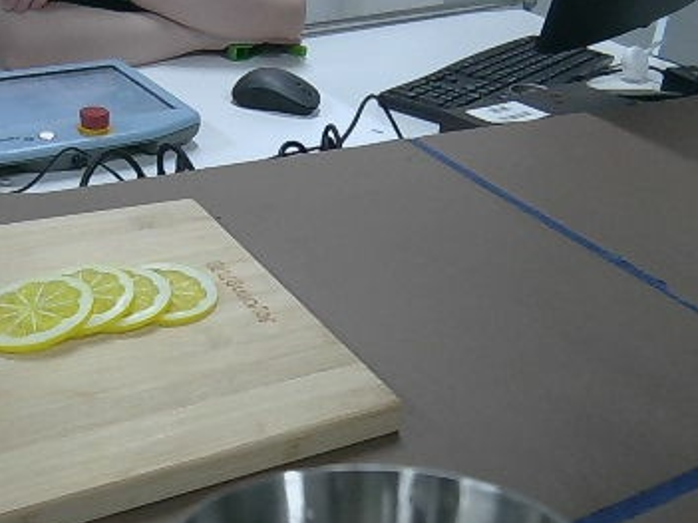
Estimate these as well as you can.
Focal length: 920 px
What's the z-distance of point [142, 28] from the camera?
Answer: about 47.2 inches
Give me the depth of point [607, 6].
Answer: about 38.6 inches
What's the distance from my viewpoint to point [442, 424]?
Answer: about 17.2 inches
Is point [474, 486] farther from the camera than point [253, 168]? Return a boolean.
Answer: false
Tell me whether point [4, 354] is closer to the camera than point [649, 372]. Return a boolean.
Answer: true
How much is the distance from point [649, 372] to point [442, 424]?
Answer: about 5.2 inches
